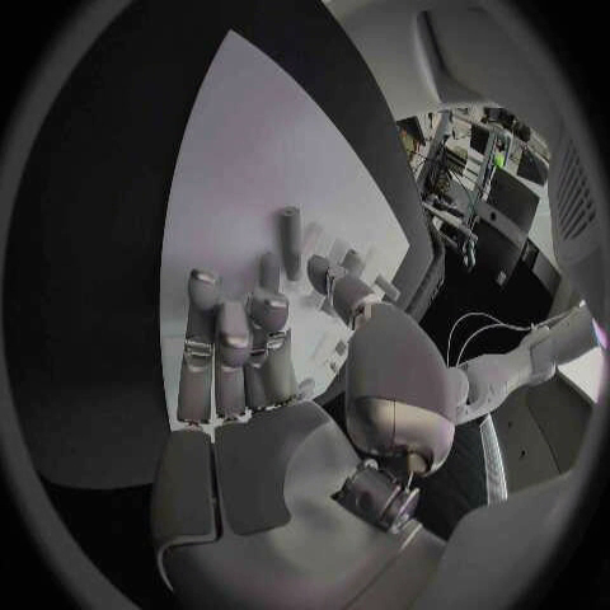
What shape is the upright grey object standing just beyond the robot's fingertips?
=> Roughly cylindrical
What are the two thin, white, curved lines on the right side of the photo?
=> They look like thin cables or wires.
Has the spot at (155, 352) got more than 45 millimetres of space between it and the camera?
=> Yes.
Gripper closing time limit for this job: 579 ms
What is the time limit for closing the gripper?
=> 579 ms
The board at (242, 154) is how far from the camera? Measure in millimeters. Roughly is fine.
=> 84 millimetres.
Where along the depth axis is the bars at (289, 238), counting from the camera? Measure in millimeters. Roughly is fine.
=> 124 millimetres.
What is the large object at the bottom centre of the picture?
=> It is a robot hand, with its palm or back nearest the camera.
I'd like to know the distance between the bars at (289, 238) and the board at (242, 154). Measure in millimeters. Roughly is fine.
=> 58 millimetres.
